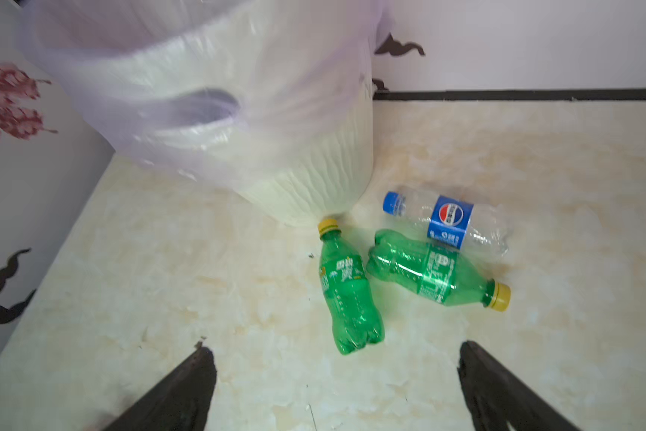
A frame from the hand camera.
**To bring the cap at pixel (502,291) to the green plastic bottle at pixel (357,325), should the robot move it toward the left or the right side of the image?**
left

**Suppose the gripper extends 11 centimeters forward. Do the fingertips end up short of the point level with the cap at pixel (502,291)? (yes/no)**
yes

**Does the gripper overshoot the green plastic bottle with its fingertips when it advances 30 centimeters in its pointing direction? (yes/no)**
yes

